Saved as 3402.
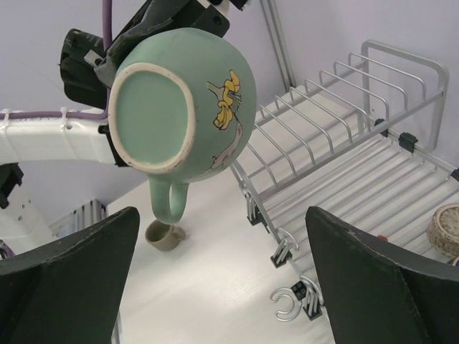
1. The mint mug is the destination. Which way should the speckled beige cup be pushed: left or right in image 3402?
left
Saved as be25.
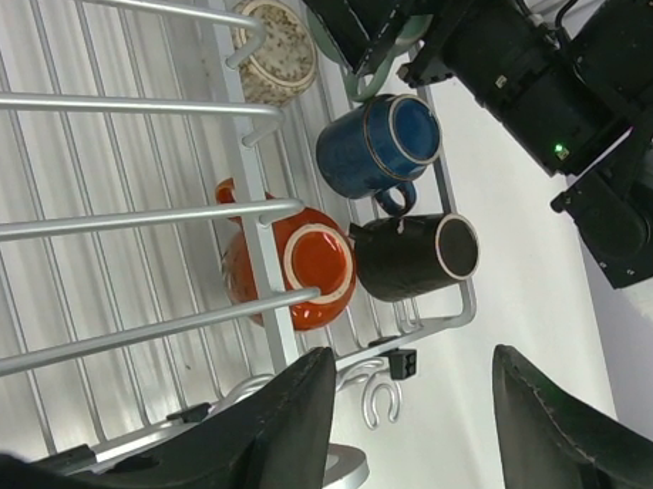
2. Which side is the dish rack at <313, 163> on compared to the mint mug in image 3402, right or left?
right
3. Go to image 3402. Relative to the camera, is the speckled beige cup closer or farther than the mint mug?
farther
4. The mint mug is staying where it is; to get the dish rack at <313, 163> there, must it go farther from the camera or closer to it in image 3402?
closer
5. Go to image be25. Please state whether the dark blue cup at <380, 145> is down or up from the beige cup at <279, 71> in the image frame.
down
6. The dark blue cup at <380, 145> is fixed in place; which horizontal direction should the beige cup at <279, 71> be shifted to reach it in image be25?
right
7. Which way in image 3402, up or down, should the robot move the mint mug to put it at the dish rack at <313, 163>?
down
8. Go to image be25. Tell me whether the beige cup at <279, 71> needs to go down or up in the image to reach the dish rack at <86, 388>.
down
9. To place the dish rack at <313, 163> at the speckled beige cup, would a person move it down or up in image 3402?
down
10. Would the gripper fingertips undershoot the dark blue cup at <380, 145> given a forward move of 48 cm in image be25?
no
